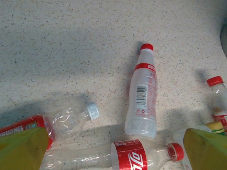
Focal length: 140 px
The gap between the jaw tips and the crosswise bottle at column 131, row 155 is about 14.1 centimeters.
